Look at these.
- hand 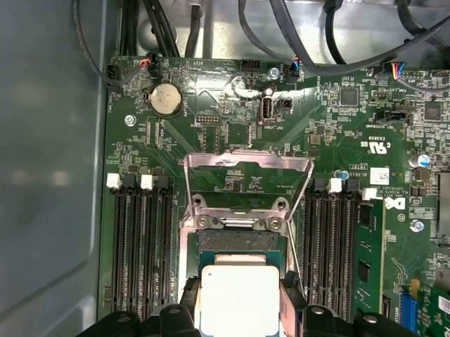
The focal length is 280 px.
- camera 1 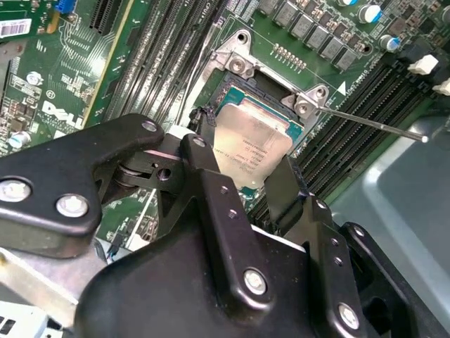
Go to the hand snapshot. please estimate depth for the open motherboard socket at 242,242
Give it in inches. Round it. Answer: I'd say 7 inches.
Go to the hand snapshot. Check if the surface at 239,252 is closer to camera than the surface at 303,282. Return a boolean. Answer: true
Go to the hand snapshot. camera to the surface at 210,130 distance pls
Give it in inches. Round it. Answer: Close to 7 inches.
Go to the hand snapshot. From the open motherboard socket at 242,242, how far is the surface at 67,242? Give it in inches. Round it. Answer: roughly 4 inches
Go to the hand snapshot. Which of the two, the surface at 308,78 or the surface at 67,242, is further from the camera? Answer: The surface at 308,78, it's more distant.
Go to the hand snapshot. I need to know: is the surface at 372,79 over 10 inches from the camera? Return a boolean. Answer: false
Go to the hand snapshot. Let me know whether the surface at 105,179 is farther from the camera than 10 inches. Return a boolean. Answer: false
